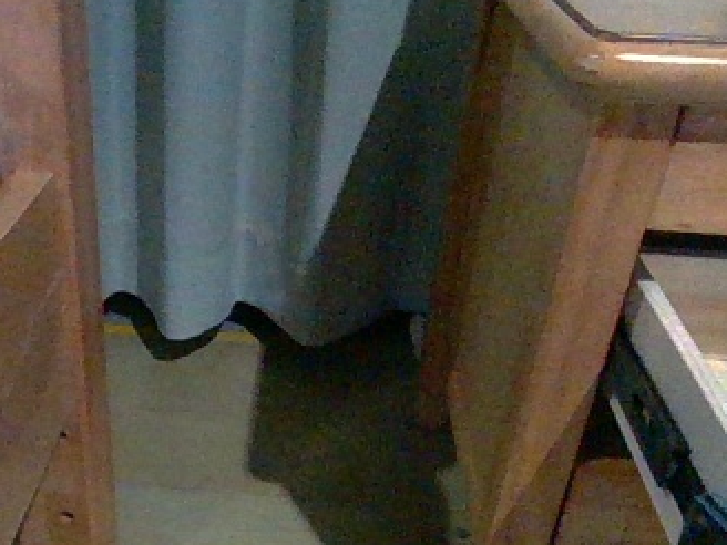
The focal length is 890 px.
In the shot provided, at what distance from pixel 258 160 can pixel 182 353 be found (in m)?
0.264

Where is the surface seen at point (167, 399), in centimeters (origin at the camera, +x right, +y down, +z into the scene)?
(-21.7, 14.1, 95.7)

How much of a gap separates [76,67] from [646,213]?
30.1cm

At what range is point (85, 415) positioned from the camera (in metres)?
0.530

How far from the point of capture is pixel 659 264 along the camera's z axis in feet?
1.508

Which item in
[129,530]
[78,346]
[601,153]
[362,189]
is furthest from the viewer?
[362,189]

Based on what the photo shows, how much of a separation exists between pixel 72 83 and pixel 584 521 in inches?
15.24

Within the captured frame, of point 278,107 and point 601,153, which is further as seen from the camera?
point 278,107

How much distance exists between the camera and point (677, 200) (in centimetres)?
44.3

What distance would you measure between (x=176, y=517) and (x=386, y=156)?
41.6 cm

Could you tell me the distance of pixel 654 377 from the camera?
412 millimetres

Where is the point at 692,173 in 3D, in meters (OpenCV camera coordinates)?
(0.150, -0.045, 0.436)

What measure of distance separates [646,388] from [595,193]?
9.2 centimetres

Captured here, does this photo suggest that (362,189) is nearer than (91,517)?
No

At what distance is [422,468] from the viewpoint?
900 millimetres

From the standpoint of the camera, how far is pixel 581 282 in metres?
0.454

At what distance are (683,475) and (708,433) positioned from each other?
0.081 feet

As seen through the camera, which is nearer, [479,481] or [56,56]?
[56,56]

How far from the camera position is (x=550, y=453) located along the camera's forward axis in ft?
1.642

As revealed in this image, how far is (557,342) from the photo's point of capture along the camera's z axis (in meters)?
0.470

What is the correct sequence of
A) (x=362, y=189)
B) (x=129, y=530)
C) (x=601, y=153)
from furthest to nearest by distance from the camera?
(x=362, y=189)
(x=129, y=530)
(x=601, y=153)

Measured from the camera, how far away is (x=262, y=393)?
99.1 cm

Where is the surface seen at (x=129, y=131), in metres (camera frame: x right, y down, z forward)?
(-0.239, -0.144, 0.894)
